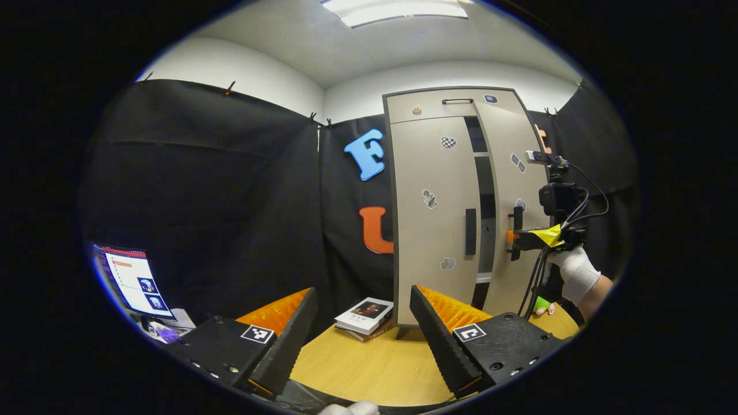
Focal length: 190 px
> Please report the distance between the lens and point (254, 247). [inches]
29.0 inches
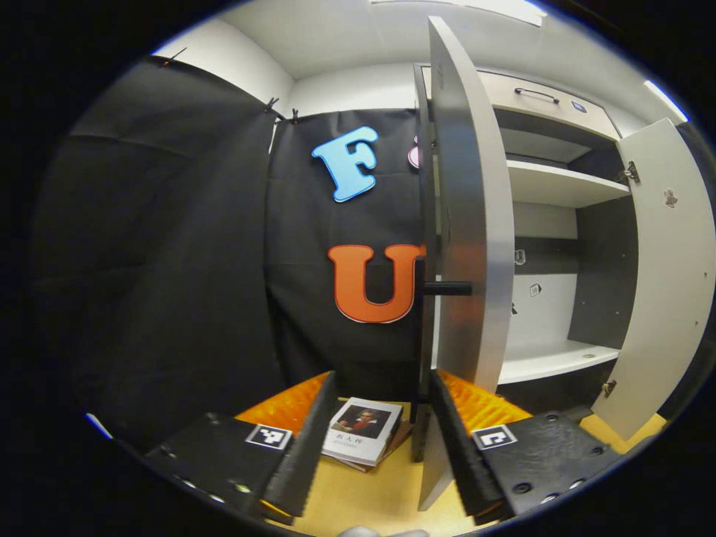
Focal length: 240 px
> Please report the distance between the lens and the small book @ (363, 431). [inches]
18.9 inches
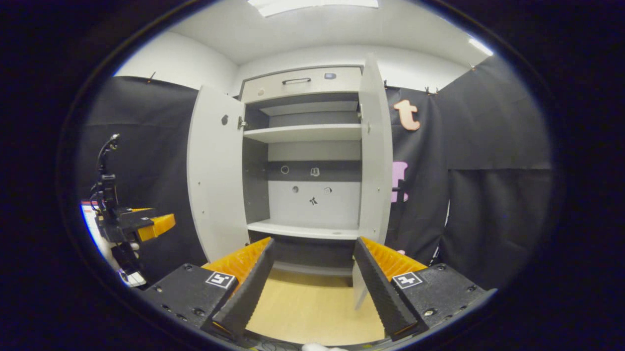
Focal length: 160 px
> Please report the distance between the lens and the handle @ (297, 81). [inches]
21.1 inches
